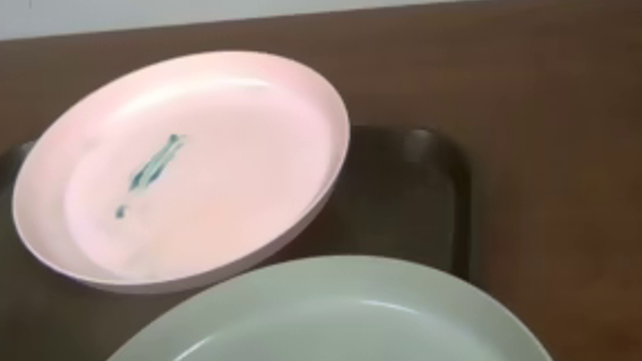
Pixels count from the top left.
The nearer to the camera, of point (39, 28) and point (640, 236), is point (640, 236).
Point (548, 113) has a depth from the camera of 17.6 inches.
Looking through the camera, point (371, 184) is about 16.1 inches away.
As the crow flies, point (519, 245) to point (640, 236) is 2.2 inches.
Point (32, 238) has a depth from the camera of 14.7 inches.
